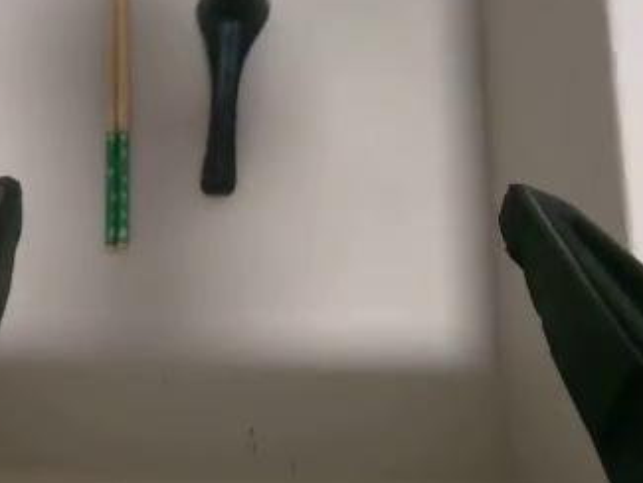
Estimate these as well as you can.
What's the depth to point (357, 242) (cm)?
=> 41.4
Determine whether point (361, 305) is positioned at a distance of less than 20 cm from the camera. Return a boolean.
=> False
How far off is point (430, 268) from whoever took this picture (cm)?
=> 41.8
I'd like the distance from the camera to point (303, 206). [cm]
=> 41.1
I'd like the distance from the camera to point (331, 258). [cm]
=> 41.1
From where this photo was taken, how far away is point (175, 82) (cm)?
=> 40.4
